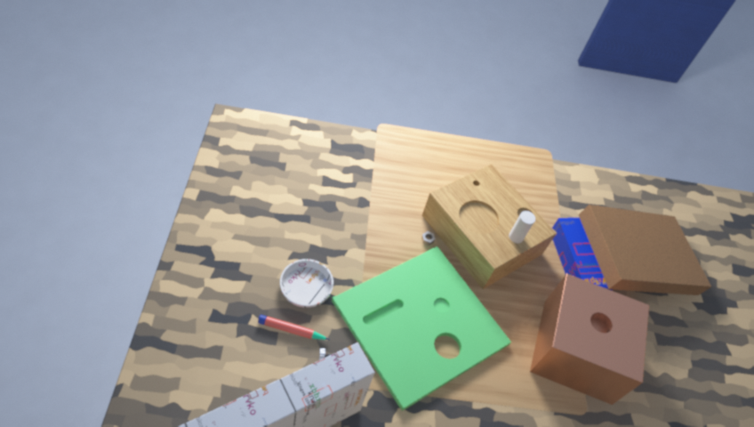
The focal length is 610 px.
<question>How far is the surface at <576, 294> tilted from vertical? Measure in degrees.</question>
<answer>90</answer>
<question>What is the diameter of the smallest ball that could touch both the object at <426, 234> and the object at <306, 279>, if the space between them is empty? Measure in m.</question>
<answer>0.140</answer>
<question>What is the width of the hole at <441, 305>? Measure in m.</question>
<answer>0.021</answer>
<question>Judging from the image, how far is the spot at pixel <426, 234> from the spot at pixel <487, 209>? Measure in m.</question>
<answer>0.089</answer>
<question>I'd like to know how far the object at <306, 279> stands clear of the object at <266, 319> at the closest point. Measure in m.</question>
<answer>0.024</answer>
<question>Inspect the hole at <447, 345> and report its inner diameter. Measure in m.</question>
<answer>0.034</answer>
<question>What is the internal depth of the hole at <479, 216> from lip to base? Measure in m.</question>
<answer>0.005</answer>
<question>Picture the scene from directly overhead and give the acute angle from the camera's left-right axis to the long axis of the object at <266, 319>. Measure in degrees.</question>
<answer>14</answer>
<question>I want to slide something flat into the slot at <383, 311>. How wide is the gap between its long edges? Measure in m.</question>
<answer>0.013</answer>
